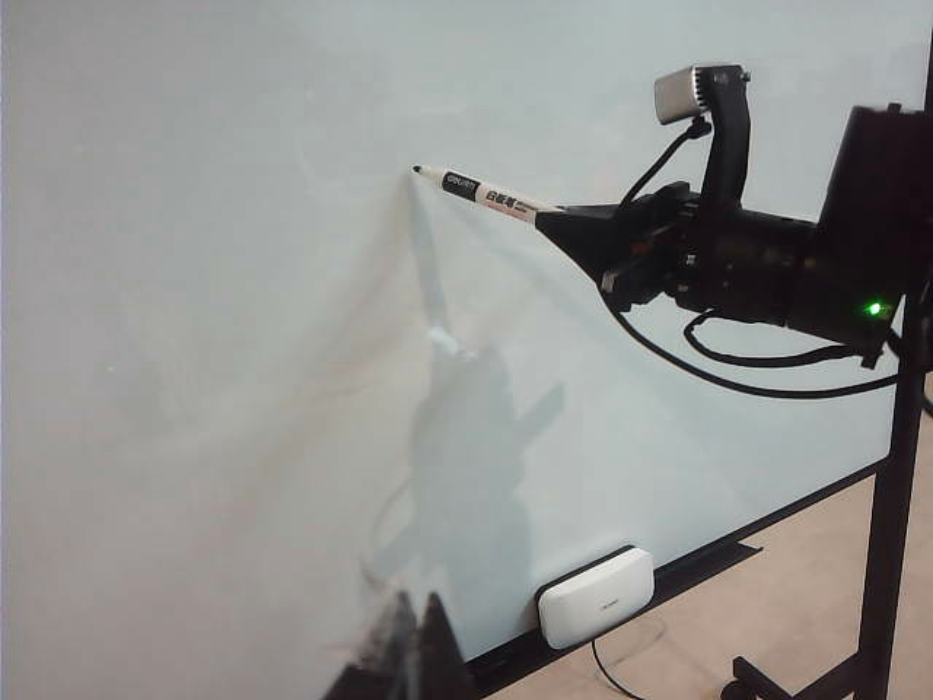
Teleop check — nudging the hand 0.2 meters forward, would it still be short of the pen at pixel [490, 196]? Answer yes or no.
yes
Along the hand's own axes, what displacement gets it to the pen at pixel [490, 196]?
0.013 meters right / 0.043 meters down / 0.370 meters forward
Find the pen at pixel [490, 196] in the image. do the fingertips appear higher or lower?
lower
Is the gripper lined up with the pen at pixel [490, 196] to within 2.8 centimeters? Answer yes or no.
no
